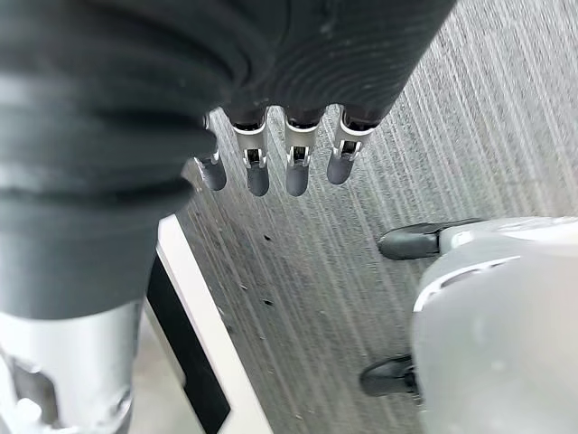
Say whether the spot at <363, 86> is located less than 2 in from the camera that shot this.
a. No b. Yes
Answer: a
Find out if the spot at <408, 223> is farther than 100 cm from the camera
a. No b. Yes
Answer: a
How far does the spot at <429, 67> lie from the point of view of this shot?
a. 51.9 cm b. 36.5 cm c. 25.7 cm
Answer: a
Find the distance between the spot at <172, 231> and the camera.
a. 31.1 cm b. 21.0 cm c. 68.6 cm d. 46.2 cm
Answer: c
